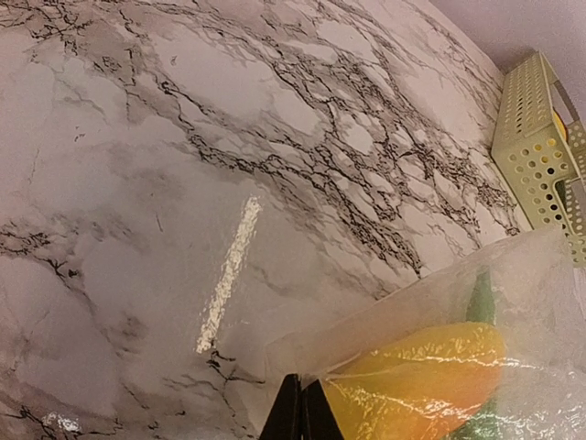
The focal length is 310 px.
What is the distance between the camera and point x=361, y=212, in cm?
17.5

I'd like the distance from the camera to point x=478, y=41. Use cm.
38.3

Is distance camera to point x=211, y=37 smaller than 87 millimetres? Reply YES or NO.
NO.

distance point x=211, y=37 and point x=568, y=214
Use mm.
363

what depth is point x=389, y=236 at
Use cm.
18.1

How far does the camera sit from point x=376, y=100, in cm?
20.9

